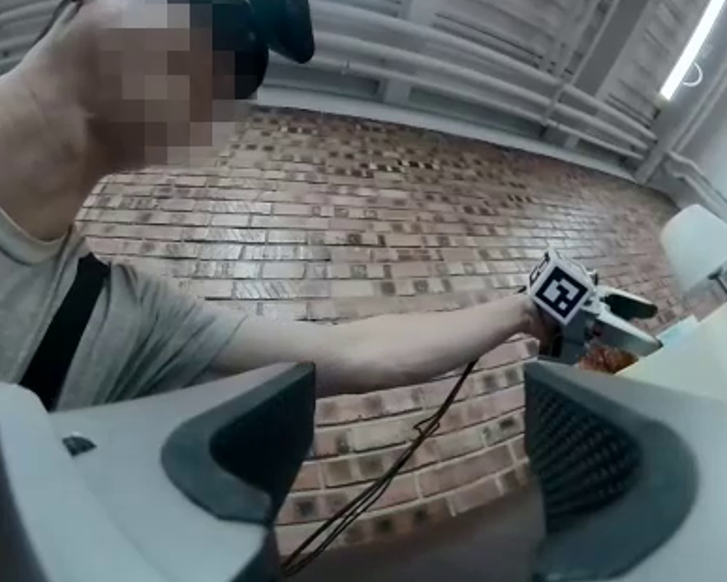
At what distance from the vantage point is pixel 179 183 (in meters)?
0.818

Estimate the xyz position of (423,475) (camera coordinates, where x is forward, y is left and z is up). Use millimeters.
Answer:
(520, -104, -367)

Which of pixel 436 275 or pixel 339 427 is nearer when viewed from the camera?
pixel 339 427

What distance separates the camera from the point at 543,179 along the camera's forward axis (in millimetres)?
1356

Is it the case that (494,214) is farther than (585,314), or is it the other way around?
(494,214)

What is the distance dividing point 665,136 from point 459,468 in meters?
3.508

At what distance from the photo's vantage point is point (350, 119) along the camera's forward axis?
1.248 m

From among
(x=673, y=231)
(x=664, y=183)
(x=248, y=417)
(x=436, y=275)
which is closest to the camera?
(x=248, y=417)

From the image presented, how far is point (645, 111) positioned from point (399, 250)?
3.310m

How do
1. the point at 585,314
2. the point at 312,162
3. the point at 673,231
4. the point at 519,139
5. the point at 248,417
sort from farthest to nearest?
the point at 519,139
the point at 312,162
the point at 673,231
the point at 585,314
the point at 248,417

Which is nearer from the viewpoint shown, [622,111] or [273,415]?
[273,415]

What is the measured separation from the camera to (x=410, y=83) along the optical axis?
4.067 ft

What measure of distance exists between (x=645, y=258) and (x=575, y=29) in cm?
168.2

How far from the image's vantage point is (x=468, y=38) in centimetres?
129.3

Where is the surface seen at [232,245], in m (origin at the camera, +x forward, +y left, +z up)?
(0.739, 0.354, 0.112)

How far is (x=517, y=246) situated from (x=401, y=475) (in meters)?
0.847

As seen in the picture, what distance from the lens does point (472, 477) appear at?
20.66 inches

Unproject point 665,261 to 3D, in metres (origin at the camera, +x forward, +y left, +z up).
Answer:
(1.186, -1.879, 0.081)

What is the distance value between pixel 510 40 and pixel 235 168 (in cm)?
194.6

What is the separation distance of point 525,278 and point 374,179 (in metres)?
0.657

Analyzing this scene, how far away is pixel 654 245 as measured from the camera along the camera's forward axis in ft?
4.164

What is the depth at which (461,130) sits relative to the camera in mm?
1451

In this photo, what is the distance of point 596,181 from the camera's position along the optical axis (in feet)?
5.255
